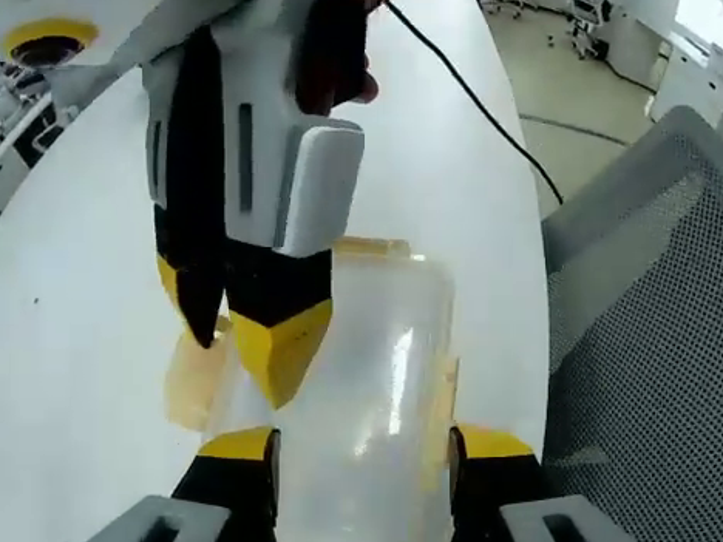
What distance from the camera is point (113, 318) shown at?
27.1cm

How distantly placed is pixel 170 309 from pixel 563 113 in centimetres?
209.6

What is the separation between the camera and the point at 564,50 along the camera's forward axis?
2037 millimetres

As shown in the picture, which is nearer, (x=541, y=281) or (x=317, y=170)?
(x=317, y=170)

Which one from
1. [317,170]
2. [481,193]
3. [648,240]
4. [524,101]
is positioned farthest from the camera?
[524,101]

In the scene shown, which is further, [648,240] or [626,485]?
[648,240]

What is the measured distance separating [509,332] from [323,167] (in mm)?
192

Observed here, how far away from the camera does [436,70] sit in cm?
44.3

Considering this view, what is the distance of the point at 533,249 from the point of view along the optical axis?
246 millimetres

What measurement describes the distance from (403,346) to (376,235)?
0.321ft

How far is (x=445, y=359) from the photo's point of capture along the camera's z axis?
213 millimetres

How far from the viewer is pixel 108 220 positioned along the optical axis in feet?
1.19

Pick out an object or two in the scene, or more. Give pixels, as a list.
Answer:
- white table (81, 318)
- yellow latch (192, 380)

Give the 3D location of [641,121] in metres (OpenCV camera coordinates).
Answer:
(1.938, -1.077, 1.469)

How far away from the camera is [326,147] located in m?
0.07

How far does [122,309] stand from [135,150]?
351 millimetres

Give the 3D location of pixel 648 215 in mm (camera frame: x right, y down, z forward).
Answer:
(219, -45, 177)

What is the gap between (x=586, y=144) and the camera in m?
1.39
